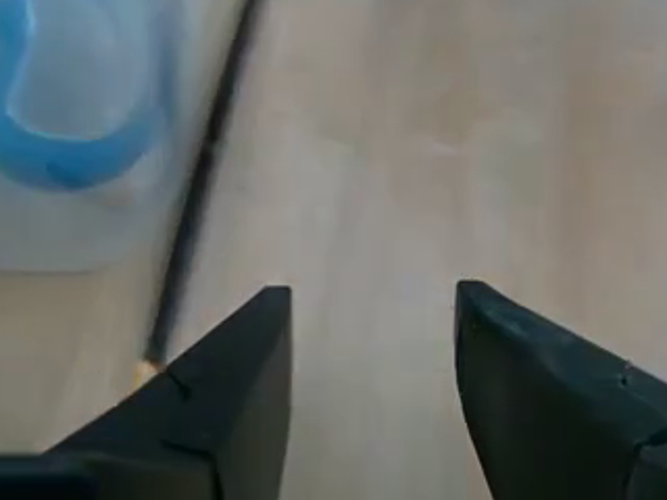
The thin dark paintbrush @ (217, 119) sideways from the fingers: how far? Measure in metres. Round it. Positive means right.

-0.03

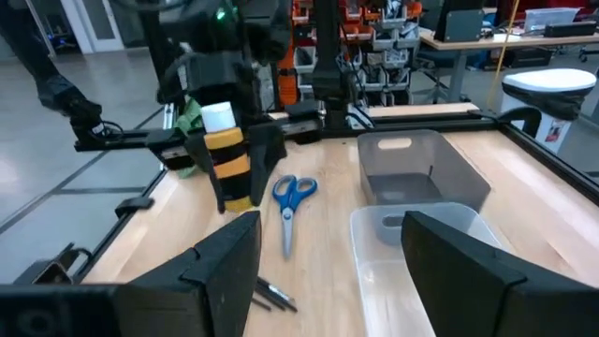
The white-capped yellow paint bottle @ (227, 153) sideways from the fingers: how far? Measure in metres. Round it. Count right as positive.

-0.08

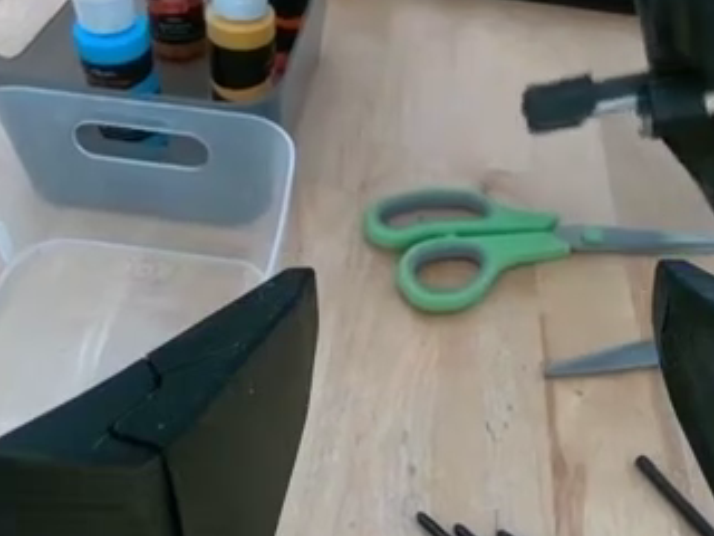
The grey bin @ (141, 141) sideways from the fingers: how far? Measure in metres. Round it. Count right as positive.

-0.13

